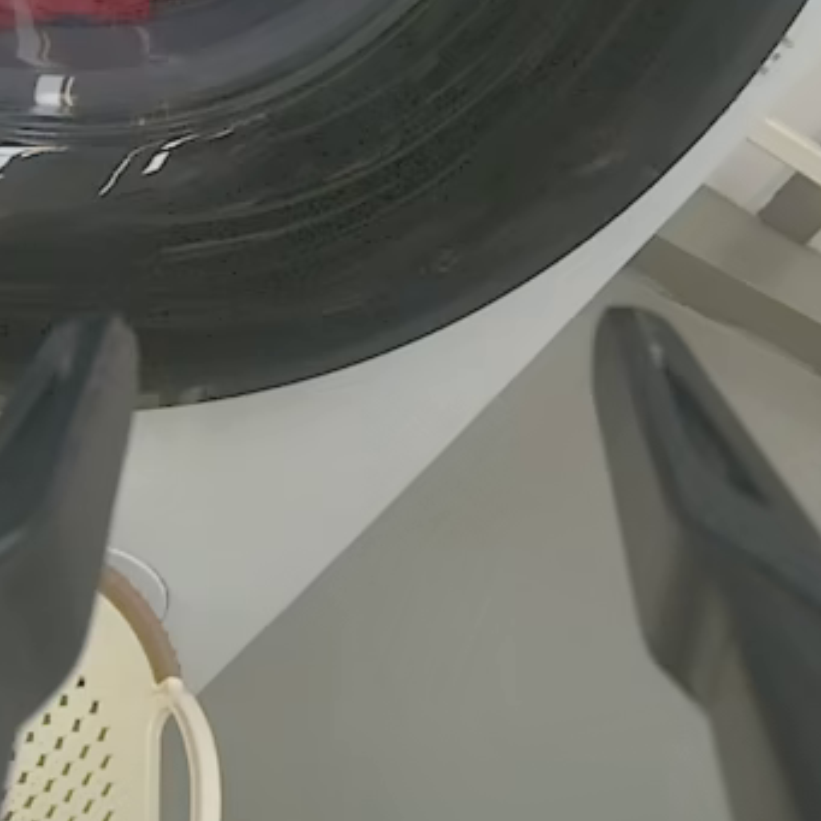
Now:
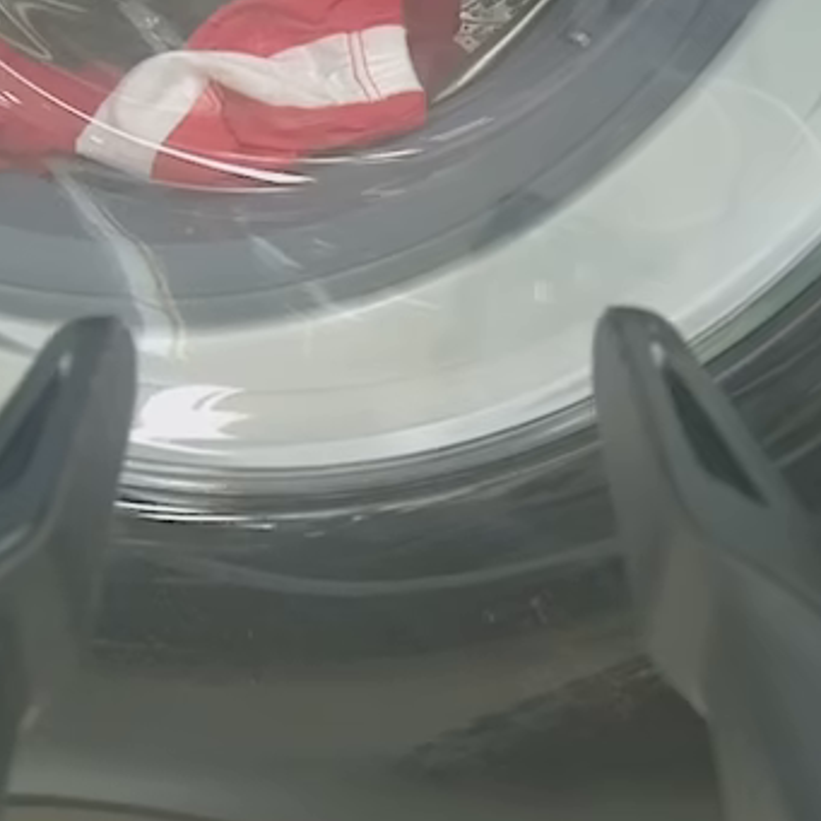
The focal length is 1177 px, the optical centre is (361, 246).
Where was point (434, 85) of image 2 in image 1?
out of view
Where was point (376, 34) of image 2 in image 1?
out of view
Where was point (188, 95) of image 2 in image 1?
out of view
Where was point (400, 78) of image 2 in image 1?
out of view
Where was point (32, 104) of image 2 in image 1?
out of view
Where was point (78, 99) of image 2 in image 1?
out of view
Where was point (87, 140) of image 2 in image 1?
out of view
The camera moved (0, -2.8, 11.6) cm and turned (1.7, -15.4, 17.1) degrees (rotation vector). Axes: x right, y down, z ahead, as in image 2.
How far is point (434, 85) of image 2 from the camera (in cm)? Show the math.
Match in image 1: out of view, so can't triangulate
Estimated depth ≈ 34.6 cm
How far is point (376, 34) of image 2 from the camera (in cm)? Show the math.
Match in image 1: out of view, so can't triangulate
Estimated depth ≈ 35.1 cm
